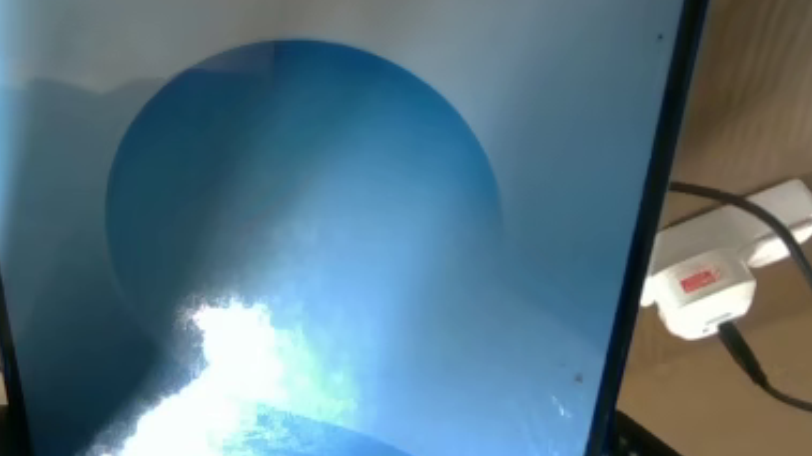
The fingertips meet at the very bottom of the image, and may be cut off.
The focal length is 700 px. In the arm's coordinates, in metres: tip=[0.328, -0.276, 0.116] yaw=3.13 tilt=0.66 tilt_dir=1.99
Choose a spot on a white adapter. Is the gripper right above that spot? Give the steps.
White adapter: pixel (710, 247)
Going straight down, the gripper lands at: (307, 448)
Gap right in the picture ≈ 0.268 m
Gap up in the picture ≈ -0.255 m, after correcting for the viewing angle (in raw pixels, the point is above the landing spot)
Picture right, in the arm's axes = (cos(yaw), sin(yaw)) = (cos(3.13), sin(3.13)) = (-1.000, 0.012)
Picture up, in the arm's axes = (-sin(yaw), cos(yaw)) = (-0.012, -1.000)
Move = gap right × picture right + gap up × picture up = 0.268 × (-1.000, 0.012) + (-0.255) × (-0.012, -1.000) = (-0.265, 0.258) m
Goal = tip + move = (0.328, -0.276) + (-0.265, 0.258) = (0.063, -0.018) m
Length of the move = √((-0.265)² + 0.258²) = 0.370 m
Lined up (within 0.02 m)? 0.370 ≥ 0.02, so no
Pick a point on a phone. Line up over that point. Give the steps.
Phone: pixel (320, 28)
Going straight down, the gripper lands at: (307, 448)
Gap right in the picture ≈ 0.010 m
Gap up in the picture ≈ 0.047 m
Picture right, in the arm's axes = (cos(yaw), sin(yaw)) = (cos(3.13), sin(3.13)) = (-1.000, 0.012)
Picture up, in the arm's axes = (-sin(yaw), cos(yaw)) = (-0.012, -1.000)
Move = gap right × picture right + gap up × picture up = 0.010 × (-1.000, 0.012) + 0.047 × (-0.012, -1.000) = (-0.011, -0.047) m
Goal = tip + move = (0.328, -0.276) + (-0.011, -0.047) = (0.317, -0.323) m
Length of the move = √((-0.011)² + (-0.047)²) = 0.048 m
Lined up before moving (within 0.02 m)? 0.048 ≥ 0.02, so no
